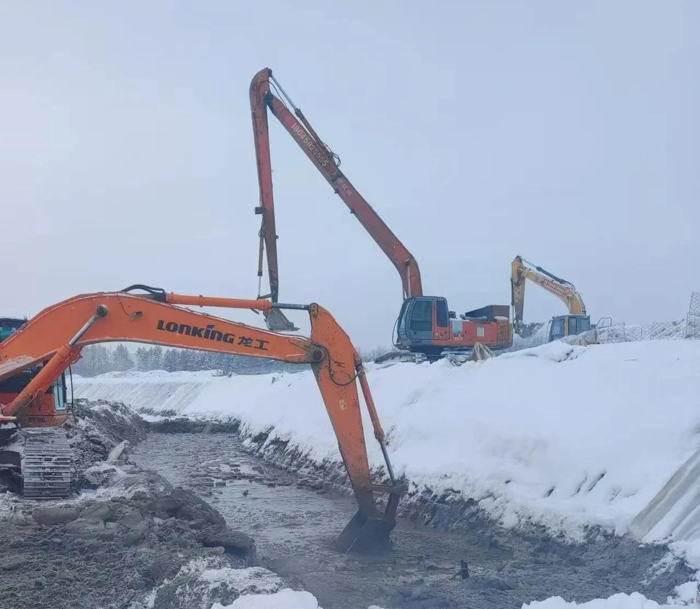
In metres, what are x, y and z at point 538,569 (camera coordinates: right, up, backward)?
(2.12, -2.97, -7.39)

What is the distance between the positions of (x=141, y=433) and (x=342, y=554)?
60.6 ft

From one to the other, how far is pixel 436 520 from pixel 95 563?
4.97 meters

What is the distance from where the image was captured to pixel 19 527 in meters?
7.61

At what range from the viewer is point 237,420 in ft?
87.6

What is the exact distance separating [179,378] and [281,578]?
137ft

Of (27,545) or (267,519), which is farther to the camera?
(267,519)

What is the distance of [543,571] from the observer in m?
7.30

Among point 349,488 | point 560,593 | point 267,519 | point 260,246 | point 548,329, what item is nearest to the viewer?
point 560,593

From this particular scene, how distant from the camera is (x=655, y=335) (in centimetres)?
2314

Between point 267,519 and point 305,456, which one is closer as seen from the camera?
point 267,519

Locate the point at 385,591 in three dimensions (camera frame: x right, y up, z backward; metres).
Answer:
(0.36, -2.90, -6.68)

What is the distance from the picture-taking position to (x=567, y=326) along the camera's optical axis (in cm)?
2522

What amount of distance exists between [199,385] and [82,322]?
106 ft

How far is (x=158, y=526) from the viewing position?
7594mm

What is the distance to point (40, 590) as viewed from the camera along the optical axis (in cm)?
576

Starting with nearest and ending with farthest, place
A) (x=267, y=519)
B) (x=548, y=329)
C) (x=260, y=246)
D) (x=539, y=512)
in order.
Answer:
1. (x=539, y=512)
2. (x=267, y=519)
3. (x=260, y=246)
4. (x=548, y=329)

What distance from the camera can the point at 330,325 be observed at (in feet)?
27.7

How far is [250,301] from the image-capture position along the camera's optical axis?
26.7 feet

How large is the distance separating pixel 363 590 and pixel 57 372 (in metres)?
4.44

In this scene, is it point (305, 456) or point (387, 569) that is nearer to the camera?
point (387, 569)

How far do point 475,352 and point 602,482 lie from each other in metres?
8.66

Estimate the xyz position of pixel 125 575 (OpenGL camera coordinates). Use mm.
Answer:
(-2091, -2529, -6145)
